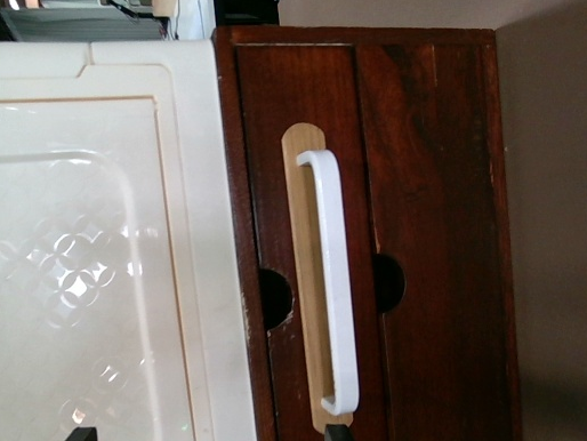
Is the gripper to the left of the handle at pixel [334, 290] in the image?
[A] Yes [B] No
[A]

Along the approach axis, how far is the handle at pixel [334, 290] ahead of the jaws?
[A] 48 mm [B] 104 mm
[B]

